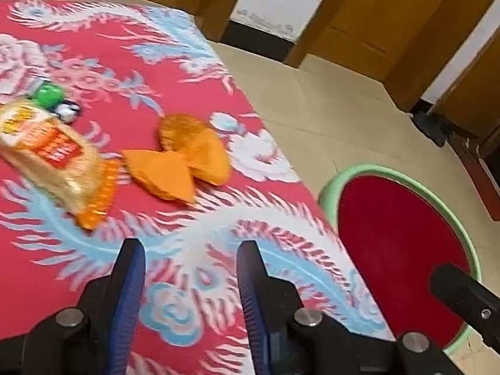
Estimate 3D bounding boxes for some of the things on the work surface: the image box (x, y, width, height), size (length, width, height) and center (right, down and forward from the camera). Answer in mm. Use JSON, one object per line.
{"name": "orange pumpkin piece", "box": [122, 150, 73, 54], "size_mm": [43, 33, 16], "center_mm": [-59, -6, 224]}
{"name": "orange pumpkin piece", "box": [185, 128, 46, 58], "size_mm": [34, 25, 27], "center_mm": [-30, -16, 242]}
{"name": "orange pumpkin piece", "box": [158, 113, 51, 38], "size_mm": [28, 23, 27], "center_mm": [-52, -37, 246]}

